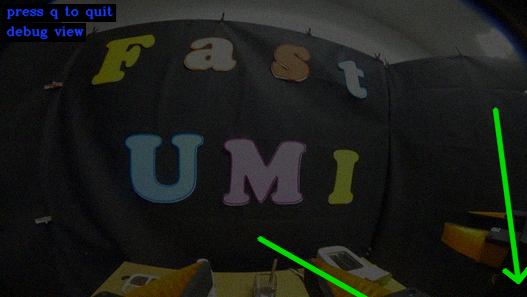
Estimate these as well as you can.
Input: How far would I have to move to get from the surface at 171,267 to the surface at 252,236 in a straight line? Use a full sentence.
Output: The actual distance between the surface at 171,267 and the surface at 252,236 is close to 41 cm.
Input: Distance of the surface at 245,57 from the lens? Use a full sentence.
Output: The surface at 245,57 is at a depth of 81 cm.
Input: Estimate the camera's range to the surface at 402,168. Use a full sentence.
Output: The depth of the surface at 402,168 is 90 cm.
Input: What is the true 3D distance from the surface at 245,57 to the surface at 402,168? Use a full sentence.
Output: The surface at 245,57 and the surface at 402,168 sit about 103 cm from each other.
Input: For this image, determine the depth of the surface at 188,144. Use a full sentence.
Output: Relative to the camera, the surface at 188,144 sits at a depth of 72 cm.
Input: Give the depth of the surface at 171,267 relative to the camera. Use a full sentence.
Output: The distance from the camera to the surface at 171,267 comes out to 65 cm.
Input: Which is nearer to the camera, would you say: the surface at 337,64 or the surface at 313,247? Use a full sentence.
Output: Out of the surface at 337,64 and the surface at 313,247, closest to the camera is the surface at 313,247.
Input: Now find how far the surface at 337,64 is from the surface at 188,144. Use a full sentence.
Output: The distance of the surface at 188,144 from the surface at 337,64 is about 88 cm.
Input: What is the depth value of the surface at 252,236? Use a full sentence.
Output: Measured from the camera, the surface at 252,236 is 76 cm away.
